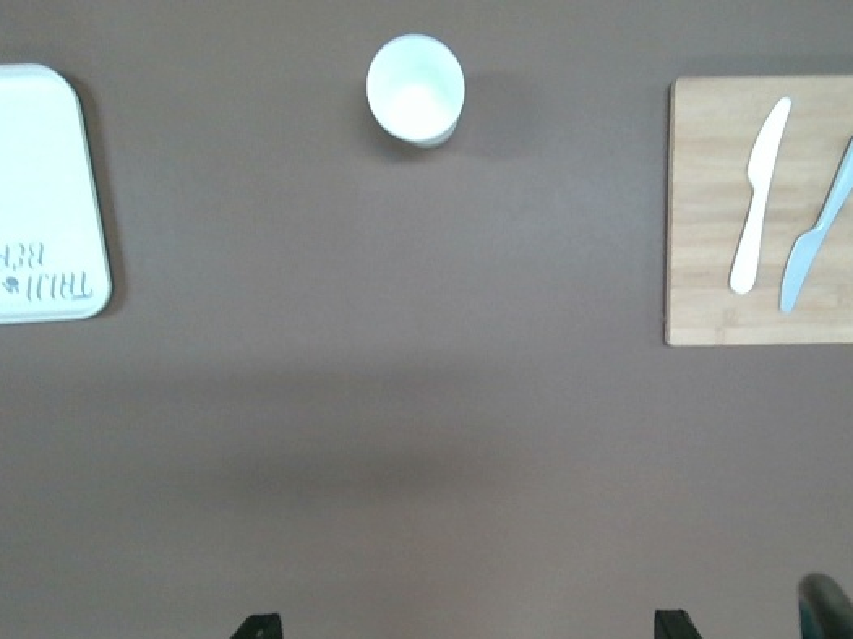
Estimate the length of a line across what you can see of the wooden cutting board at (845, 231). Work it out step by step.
Real size ≈ 23.7 cm
Edges: (843, 77), (847, 341)
Size in the image = √((847 − 843)² + (341 − 77)²) = 264 px
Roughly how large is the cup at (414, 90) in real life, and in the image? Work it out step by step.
Real size ≈ 8.0 cm
Edges: (399, 138), (432, 38)
Size in the image = √((432 − 399)² + (138 − 38)²) = 105 px
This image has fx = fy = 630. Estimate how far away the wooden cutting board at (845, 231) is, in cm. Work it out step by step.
Distance = focal length × real size ÷ size in the image = 630 × 23.7 ÷ 264 = 56.6 cm
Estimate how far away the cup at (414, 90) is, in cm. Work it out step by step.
Distance = focal length × real size ÷ size in the image = 630 × 8.0 ÷ 105 = 48.0 cm
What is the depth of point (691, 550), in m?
0.641
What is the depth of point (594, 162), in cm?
57.4
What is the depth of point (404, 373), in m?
0.606
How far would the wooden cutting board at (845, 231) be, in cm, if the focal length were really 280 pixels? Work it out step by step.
Distance = focal length × real size ÷ size in the image = 280 × 23.7 ÷ 264 = 25.1 cm
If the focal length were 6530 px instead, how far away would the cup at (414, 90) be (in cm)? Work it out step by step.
Distance = focal length × real size ÷ size in the image = 6530 × 8.0 ÷ 105 = 497.5 cm
